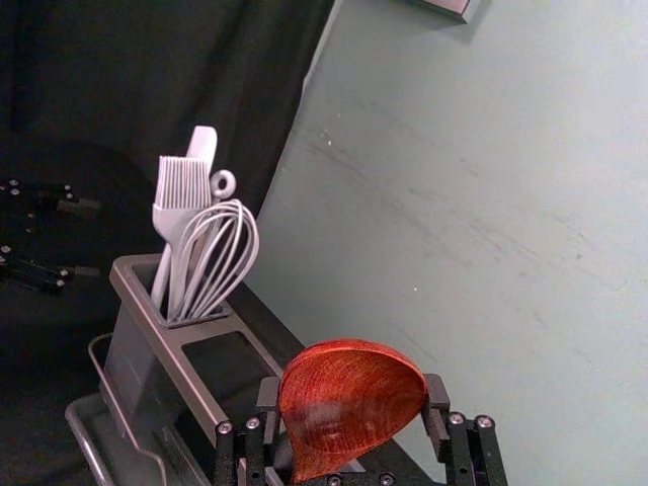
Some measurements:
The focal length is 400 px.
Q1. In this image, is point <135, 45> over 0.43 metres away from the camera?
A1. Yes.

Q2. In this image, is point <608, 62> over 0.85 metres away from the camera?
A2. No.

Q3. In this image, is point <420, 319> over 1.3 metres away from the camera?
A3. No.

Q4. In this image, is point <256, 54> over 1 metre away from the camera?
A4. No.

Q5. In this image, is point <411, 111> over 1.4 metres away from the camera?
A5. No.

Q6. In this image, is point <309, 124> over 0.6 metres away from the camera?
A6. Yes.

